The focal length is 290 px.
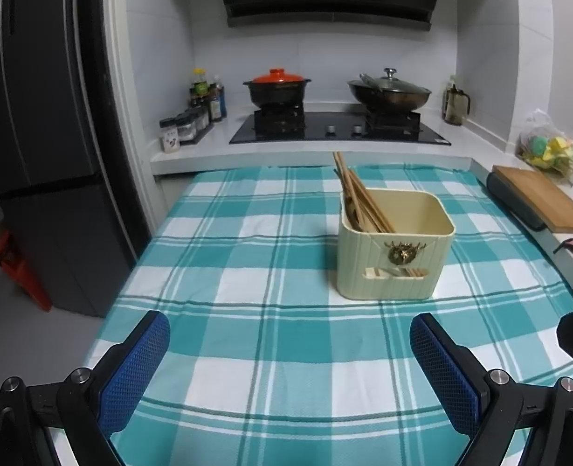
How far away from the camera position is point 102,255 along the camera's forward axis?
98.9cm

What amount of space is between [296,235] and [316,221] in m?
0.06

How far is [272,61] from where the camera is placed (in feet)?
3.73

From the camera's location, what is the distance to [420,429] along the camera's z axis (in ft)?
0.80

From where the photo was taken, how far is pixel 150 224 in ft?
2.90

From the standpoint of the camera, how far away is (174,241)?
0.56m

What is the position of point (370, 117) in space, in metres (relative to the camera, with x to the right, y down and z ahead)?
(0.323, -0.444, 1.015)

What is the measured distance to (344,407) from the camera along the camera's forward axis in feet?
0.93

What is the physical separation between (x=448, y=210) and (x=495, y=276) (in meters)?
0.23

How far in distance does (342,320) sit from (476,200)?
53.9 centimetres

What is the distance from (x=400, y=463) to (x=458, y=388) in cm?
25.6

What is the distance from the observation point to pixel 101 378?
6.4cm

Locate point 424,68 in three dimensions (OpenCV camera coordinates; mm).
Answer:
(654, -781, 1089)

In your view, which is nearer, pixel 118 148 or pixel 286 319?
pixel 286 319

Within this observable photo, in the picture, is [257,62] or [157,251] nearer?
[157,251]

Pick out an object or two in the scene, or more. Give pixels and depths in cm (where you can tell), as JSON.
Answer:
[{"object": "wok", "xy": [389, 91], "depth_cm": 82.8}, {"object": "cream utensil holder", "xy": [393, 245], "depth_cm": 35.0}, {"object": "red-lidded pot", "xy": [277, 86], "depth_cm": 90.0}, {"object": "dark fridge", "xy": [44, 147]}, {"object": "teal checked tablecloth", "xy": [272, 278], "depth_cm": 46.6}]

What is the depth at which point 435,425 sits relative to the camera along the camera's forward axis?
24.4cm

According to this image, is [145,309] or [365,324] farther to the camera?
[145,309]
